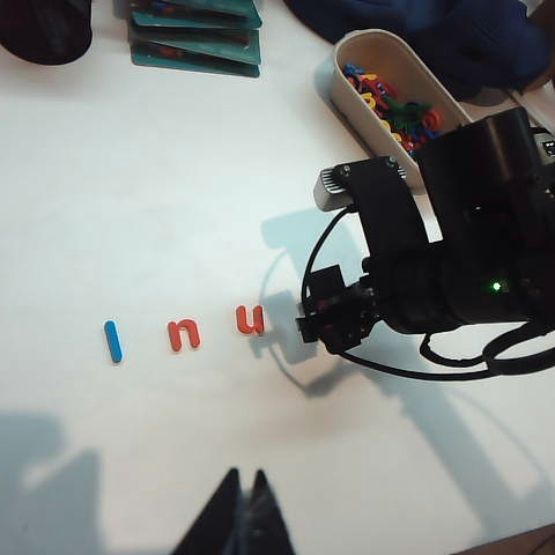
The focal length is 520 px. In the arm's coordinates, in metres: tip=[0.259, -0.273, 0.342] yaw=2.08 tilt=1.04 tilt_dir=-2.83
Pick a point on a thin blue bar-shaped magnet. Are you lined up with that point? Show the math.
Thin blue bar-shaped magnet: at (110, 330)
Going straight down, the gripper lands at: (123, 540)
Error right in the image ≈ -0.036 m
Error up in the image ≈ 0.140 m
Image right, in the arm's axes = (cos(yaw), sin(yaw)) = (cos(2.08), sin(2.08)) = (-0.487, 0.873)
Image up, in the arm's axes = (-sin(yaw), cos(yaw)) = (-0.873, -0.487)
Move = error right * image right + error up * image up = -0.036 * (-0.487, 0.873) + 0.140 * (-0.873, -0.487) = (-0.105, -0.100) m
New position = tip + move = (0.259, -0.273) + (-0.105, -0.100) = (0.154, -0.373) m
Distance to move = sqrt((-0.105)^2 + (-0.100)^2) = 0.145 m
Lined up (within 0.02 m)? 0.145 >= 0.02, so no
